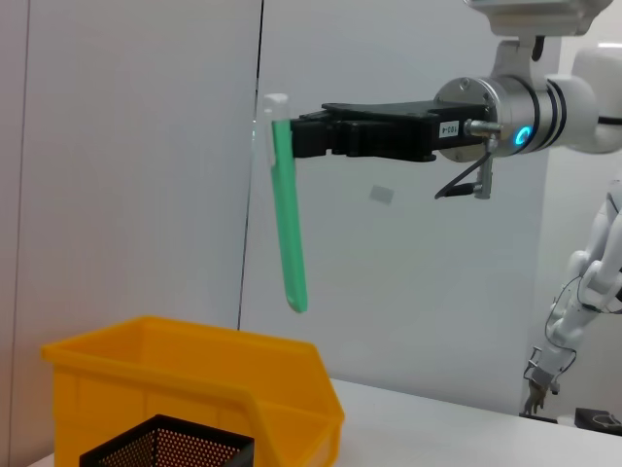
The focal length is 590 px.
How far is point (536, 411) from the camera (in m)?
2.093
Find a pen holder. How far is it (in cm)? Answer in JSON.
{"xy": [170, 443], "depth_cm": 38.0}
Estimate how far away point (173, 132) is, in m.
0.681
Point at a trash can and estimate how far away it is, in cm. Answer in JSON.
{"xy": [195, 384], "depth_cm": 42.3}
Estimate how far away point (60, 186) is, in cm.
53.6
